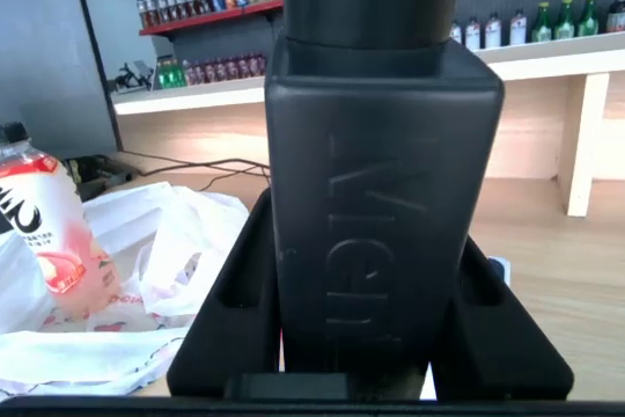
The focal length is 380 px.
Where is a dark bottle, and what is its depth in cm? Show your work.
Location: (380, 177)
Edge pixels: (272, 187), (479, 187)
Apparent size = 479 - 272 = 207 px
True size ~ 3.4 cm
Distance from the camera = focal length * true size / apparent size = 380 * 3.4 / 207 = 6.2 cm
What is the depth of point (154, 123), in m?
0.768
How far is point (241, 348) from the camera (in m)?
0.068
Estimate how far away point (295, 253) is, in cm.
7.0
